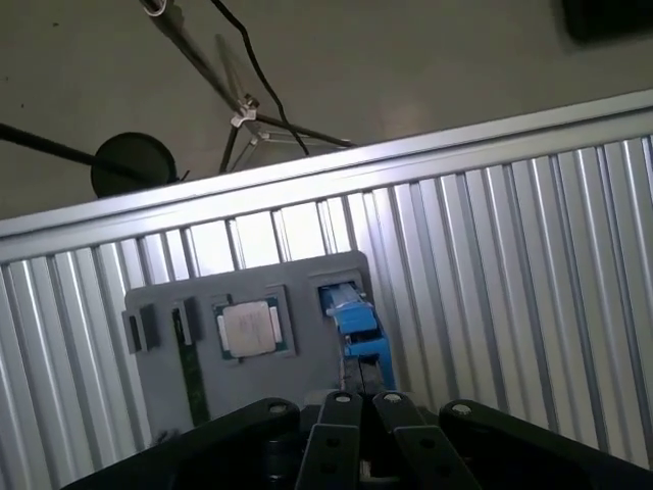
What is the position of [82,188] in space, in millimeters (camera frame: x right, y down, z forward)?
(-713, -182, 1171)

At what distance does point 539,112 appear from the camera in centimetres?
33.9

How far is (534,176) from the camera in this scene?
342 millimetres

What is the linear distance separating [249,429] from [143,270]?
27.5cm

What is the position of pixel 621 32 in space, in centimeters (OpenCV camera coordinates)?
(82.8, -61.2, 111.9)

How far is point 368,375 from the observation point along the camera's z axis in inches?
6.24

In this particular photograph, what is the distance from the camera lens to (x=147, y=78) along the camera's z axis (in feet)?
3.764

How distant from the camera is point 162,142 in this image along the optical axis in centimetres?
115.0

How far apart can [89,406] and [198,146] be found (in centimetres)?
92.5

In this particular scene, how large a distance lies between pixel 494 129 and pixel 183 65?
1.064m

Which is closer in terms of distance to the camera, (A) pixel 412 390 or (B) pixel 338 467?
(B) pixel 338 467

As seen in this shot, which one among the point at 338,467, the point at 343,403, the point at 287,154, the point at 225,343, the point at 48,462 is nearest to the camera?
the point at 338,467

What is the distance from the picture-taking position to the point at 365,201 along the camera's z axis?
0.341 meters

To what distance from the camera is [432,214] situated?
341 millimetres

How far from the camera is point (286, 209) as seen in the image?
13.43 inches

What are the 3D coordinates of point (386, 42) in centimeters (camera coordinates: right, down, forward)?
(17.0, -58.8, 113.3)

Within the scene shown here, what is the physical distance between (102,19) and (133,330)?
1.202 metres

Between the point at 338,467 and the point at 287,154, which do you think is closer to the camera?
the point at 338,467

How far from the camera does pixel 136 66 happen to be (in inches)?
45.15

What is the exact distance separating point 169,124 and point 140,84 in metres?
0.144

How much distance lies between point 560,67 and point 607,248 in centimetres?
102.6

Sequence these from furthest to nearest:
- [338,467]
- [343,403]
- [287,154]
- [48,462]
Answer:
[287,154] > [48,462] > [343,403] > [338,467]
